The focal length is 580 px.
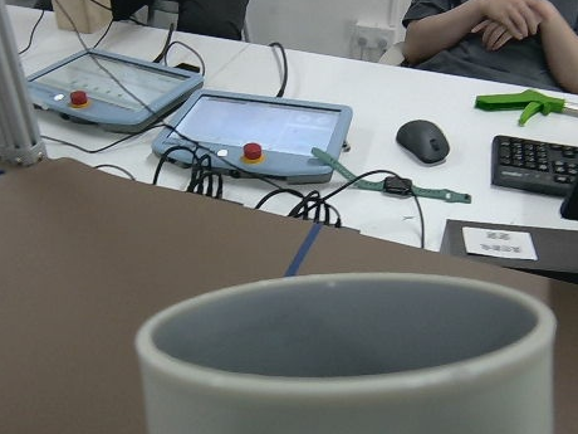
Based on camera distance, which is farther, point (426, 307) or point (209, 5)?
point (209, 5)

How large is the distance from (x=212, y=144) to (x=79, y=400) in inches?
20.75

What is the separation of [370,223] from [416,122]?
9.80 inches

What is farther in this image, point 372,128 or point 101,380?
point 372,128

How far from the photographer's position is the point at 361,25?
2472 mm

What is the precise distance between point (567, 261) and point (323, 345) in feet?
1.923

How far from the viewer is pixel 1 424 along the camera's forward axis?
0.463 metres

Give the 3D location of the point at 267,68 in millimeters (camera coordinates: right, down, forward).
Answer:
(-47, -316, 1236)

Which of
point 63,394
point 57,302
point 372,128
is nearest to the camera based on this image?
point 63,394

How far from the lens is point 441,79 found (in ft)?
3.939

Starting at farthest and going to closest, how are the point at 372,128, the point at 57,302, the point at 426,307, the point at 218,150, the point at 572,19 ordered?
the point at 572,19 → the point at 372,128 → the point at 218,150 → the point at 57,302 → the point at 426,307

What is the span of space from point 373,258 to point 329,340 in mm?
454

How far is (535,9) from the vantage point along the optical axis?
133.1cm

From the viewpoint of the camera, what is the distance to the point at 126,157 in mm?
956

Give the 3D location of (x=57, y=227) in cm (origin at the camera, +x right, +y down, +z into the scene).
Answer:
(-25.8, 1.1, 65.4)

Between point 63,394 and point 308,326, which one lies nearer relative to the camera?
point 308,326

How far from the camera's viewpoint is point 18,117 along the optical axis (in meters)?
0.699

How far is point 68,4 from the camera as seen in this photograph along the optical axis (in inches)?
52.96

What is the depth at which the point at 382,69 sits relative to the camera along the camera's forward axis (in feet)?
4.055

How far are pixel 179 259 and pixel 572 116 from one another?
841 millimetres

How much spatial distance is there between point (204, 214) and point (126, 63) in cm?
62.8

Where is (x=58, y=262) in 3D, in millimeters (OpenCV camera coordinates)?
(-240, 47, 610)

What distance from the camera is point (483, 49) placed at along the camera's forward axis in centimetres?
141.5
